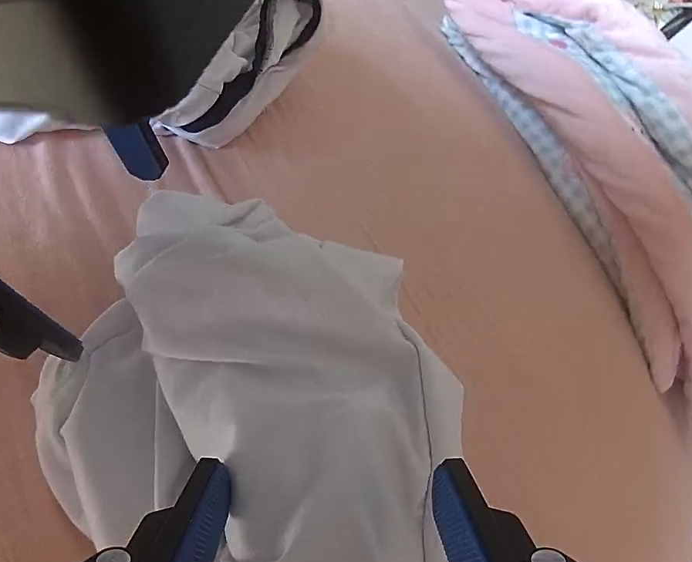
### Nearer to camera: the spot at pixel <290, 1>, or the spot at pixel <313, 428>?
the spot at pixel <313, 428>

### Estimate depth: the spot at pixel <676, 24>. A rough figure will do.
approx. 138 centimetres

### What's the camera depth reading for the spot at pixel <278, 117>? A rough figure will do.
approx. 37 centimetres

